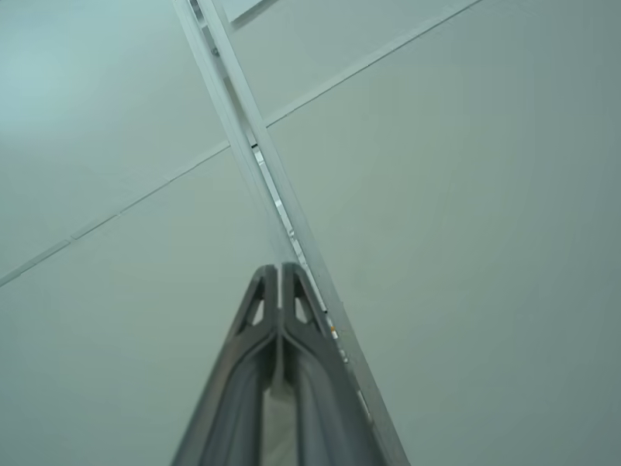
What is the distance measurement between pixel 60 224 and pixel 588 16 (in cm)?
91.1

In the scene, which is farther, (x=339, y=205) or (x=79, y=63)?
(x=79, y=63)

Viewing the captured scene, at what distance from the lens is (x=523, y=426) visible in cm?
51.4

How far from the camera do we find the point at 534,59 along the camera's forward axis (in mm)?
528

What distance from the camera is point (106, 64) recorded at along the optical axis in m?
0.71

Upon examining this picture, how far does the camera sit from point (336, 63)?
59.6 centimetres

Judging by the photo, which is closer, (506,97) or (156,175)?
(506,97)

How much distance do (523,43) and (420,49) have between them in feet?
0.42

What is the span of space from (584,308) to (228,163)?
0.54 metres

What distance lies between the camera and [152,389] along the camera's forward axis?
642mm

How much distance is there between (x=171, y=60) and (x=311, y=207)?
381 millimetres

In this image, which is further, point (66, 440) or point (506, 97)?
point (66, 440)

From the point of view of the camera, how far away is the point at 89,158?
0.71 m

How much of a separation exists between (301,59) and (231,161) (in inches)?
7.72

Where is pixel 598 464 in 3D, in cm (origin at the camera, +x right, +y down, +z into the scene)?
(36.0, 29.0, 49.2)

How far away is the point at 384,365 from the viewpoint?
1.828 ft

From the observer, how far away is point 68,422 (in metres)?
0.68

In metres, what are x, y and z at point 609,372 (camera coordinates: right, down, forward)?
(0.369, 0.173, 0.495)

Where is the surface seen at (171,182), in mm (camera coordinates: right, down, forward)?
(-245, -90, 657)

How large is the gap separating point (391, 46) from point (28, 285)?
2.648 ft

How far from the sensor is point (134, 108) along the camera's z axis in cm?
68.9
